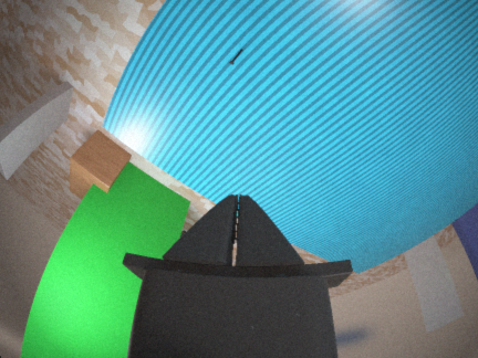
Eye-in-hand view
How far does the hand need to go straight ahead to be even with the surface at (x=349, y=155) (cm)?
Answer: About 24.8 cm
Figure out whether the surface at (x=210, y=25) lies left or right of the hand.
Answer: Left
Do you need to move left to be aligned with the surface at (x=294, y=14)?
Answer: No
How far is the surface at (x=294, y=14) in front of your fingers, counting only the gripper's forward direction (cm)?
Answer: About 25.1 cm
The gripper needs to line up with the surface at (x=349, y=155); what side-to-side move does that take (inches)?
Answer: 7.8 in to the right
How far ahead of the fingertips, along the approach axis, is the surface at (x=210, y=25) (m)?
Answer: About 0.254 m
